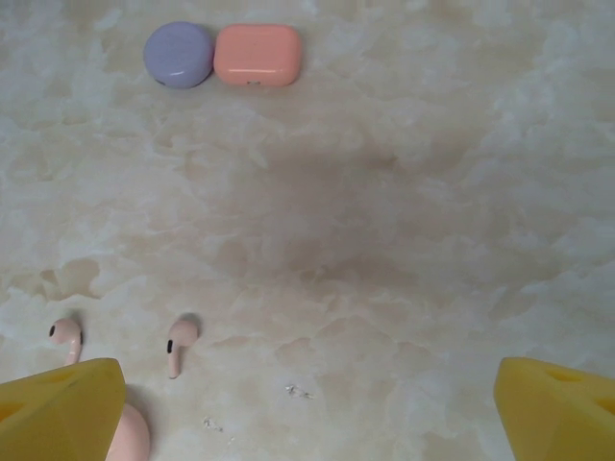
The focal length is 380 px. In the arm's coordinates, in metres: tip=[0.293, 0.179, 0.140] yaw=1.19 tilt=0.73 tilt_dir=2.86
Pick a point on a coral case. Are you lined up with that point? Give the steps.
Coral case: at (258, 55)
Where the gripper would land if lowered vertically: (329, 356)
Offset right in the picture ≈ -0.043 m
Offset up in the picture ≈ 0.193 m
Picture right, in the arm's axes = (cos(yaw), sin(yaw)) = (cos(1.19), sin(1.19)) = (0.372, 0.928)
Picture up, in the arm's axes = (-sin(yaw), cos(yaw)) = (-0.928, 0.372)
Move = offset right · picture right + offset up · picture up = -0.043 · (0.372, 0.928) + 0.193 · (-0.928, 0.372) = (-0.195, 0.032) m
Target = tip + move = (0.293, 0.179) + (-0.195, 0.032) = (0.098, 0.211) m
Length of the move = √((-0.195)² + 0.032²) = 0.198 m
Lined up (within 0.02 m)? 0.198 ≥ 0.02, so no
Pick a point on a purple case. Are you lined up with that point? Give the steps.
Purple case: at (179, 55)
Where the gripper would land if lowered vertically: (329, 356)
Offset right in the picture ≈ -0.098 m
Offset up in the picture ≈ 0.198 m
Picture right, in the arm's axes = (cos(yaw), sin(yaw)) = (cos(1.19), sin(1.19)) = (0.372, 0.928)
Picture up, in the arm's axes = (-sin(yaw), cos(yaw)) = (-0.928, 0.372)
Move = offset right · picture right + offset up · picture up = -0.098 · (0.372, 0.928) + 0.198 · (-0.928, 0.372) = (-0.220, -0.017) m
Target = tip + move = (0.293, 0.179) + (-0.220, -0.017) = (0.073, 0.162) m
Length of the move = √((-0.220)² + (-0.017)²) = 0.221 m
Lined up (within 0.02 m)? 0.221 ≥ 0.02, so no
